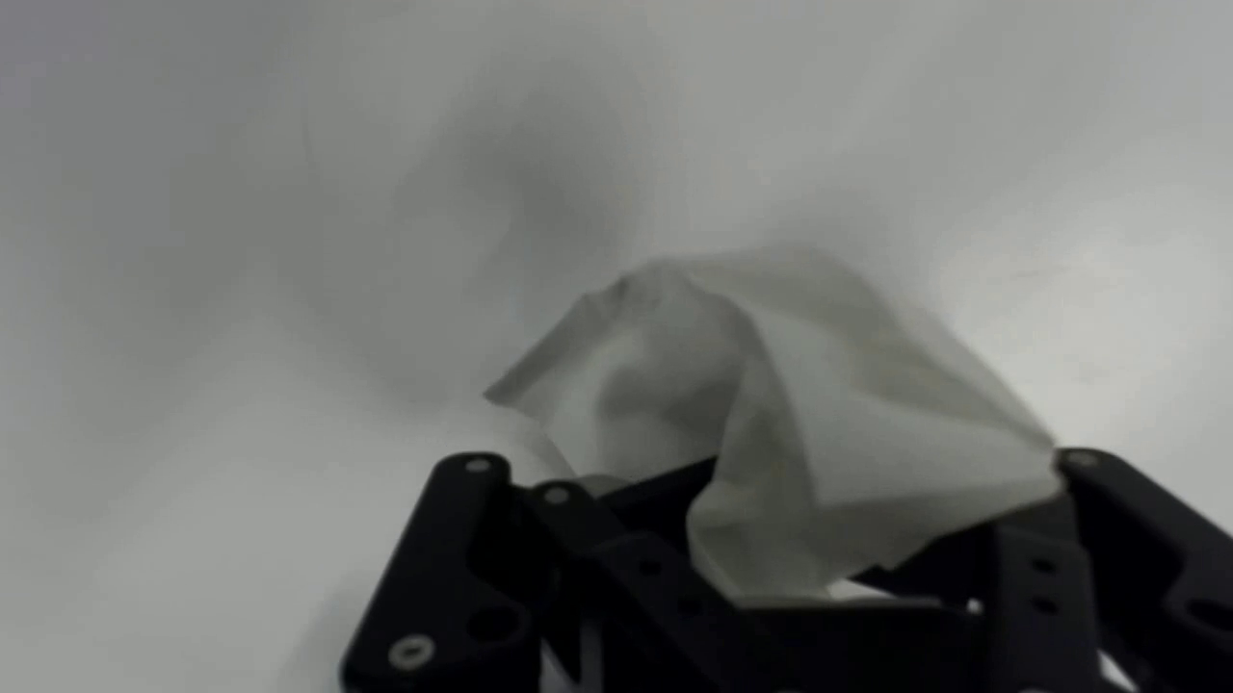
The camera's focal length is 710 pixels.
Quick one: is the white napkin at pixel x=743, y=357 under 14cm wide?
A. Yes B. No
A. Yes
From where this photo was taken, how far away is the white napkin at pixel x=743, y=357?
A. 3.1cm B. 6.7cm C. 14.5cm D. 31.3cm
C. 14.5cm
